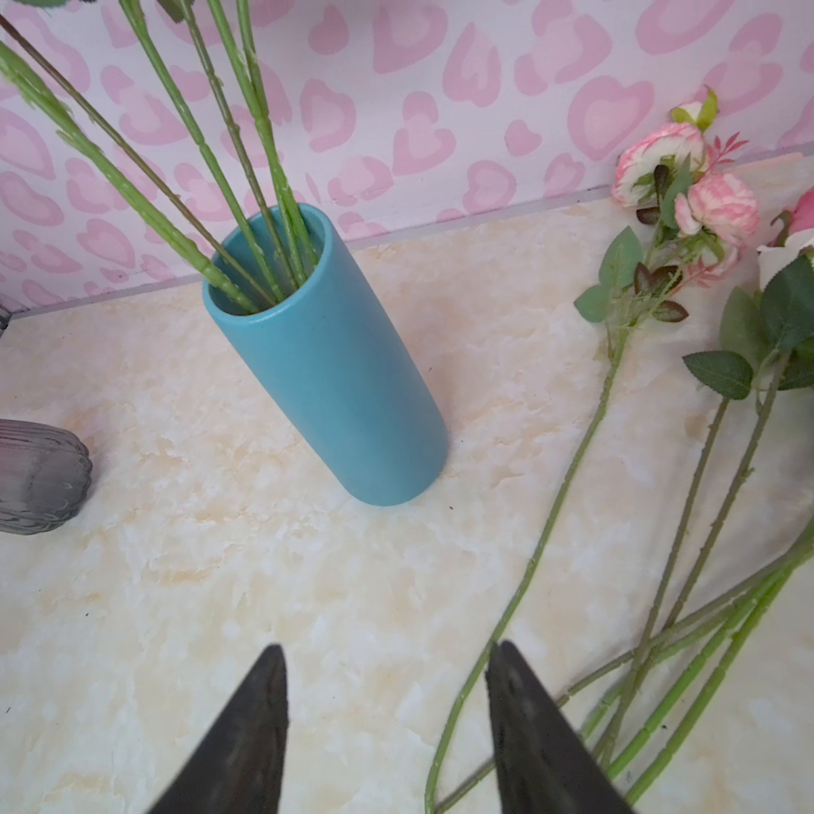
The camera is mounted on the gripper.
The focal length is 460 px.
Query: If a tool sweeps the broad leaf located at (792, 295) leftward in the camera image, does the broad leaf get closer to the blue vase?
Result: yes
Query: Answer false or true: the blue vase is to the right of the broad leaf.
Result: false
